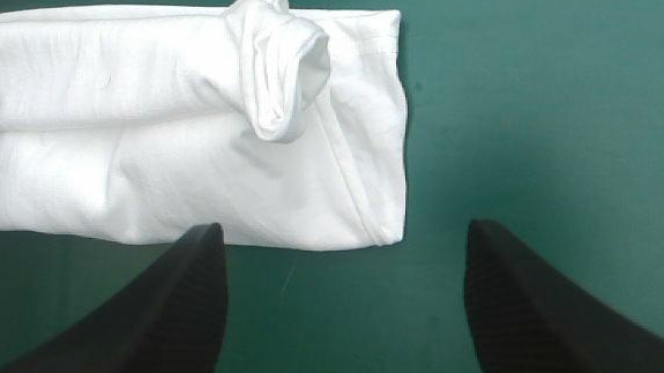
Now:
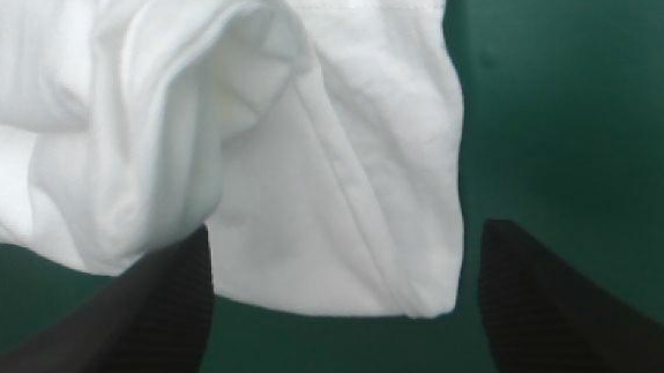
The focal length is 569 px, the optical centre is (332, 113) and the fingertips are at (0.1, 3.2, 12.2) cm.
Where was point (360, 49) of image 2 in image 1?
[347, 79]
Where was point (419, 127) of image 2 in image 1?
[381, 123]
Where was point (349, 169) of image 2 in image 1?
[343, 149]
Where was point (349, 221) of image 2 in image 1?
[341, 182]
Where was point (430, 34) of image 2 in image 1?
[389, 67]
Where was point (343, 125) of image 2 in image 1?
[339, 122]
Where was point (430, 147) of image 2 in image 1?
[387, 135]
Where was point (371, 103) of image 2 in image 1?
[352, 111]
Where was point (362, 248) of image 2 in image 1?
[349, 200]
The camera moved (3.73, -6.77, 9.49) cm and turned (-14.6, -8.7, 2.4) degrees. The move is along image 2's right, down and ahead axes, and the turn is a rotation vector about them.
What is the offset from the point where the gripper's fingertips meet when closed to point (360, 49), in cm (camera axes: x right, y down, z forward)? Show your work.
In image 1: (347, 79)
Lens distortion: small
Corrected for the turn = (347, 79) rotated by (14.6, 8.7, -2.4) degrees = (433, -77)
Disparity in y = -77 - 49 = -126 px
Pixels from centre = -77 - 113 = -190 px
Depth = (focal length × move down - pixels from centre × move ahead) / disparity = (569 × (-6.77) - (-190) × 9.49) / (-126) = (-3852.13 - (-1803.1)) / (-126) = -2049.03 / (-126) = 16.3 cm
Right of the camera = (x - centre x) × depth / focal length = (360 - 332) × 16.3 / 569 = 0.8 cm
Down from the camera = (y - centre y) × depth / focal length = (49 - 113) × 16.3 / 569 = -1.8 cm
From the fingertips = (right, down, depth) - fingertips = (0.8, -1.8, 16.3) - (0.1, 3.2, 12.2) = (0.7, -5.0, 4.1) cm
Between the fingers? no
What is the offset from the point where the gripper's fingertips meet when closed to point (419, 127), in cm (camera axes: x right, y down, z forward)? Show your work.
In image 1: (381, 123)
Lens distortion: small
Corrected for the turn = (381, 123) rotated by (14.6, 8.7, -2.4) degrees = (470, -31)
Disparity in y = -31 - 127 = -158 px
Pixels from centre = -31 - 113 = -144 px
Depth = (focal length × move down - pixels from centre × move ahead) / disparity = (569 × (-6.77) - (-144) × 9.49) / (-158) = (-3852.13 - (-1366.56)) / (-158) = -2485.57 / (-158) = 15.7 cm
Right of the camera = (x - centre x) × depth / focal length = (419 - 332) × 15.7 / 569 = 2.4 cm
Down from the camera = (y - centre y) × depth / focal length = (127 - 113) × 15.7 / 569 = 0.4 cm
From the fingertips = (right, down, depth) - fingertips = (2.4, 0.4, 15.7) - (0.1, 3.2, 12.2) = (2.3, -2.8, 3.5) cm
Between the fingers? no
